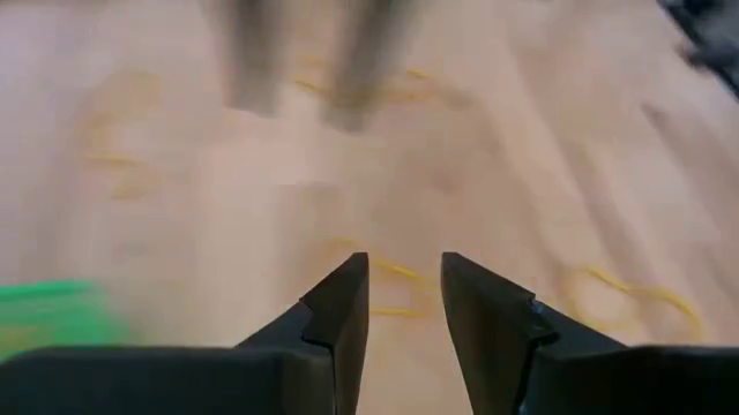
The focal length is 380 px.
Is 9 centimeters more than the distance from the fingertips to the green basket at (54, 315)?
No.
